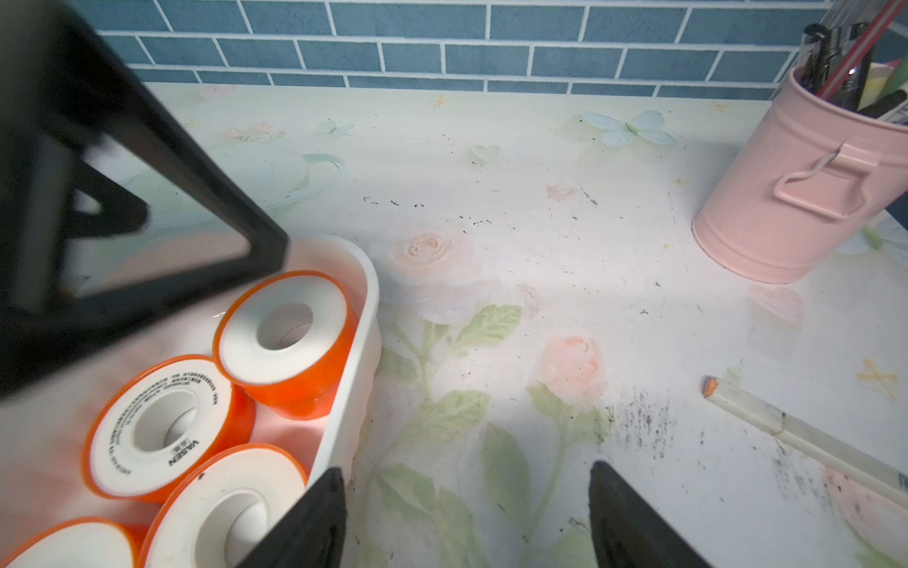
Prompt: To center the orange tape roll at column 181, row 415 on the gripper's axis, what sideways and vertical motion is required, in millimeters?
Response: 166 mm left and 56 mm down.

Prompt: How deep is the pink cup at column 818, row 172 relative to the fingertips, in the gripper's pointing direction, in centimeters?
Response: 14.7 cm.

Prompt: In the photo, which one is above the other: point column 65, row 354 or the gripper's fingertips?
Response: Point column 65, row 354.

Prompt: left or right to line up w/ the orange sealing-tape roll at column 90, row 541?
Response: Left.

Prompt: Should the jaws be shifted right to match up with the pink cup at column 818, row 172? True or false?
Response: True.

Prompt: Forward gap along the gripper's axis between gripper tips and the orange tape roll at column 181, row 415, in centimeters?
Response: 7.6 cm.

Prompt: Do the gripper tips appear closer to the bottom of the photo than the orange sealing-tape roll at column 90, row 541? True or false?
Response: False.

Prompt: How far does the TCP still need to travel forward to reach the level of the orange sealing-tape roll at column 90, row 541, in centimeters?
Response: 1.8 cm.

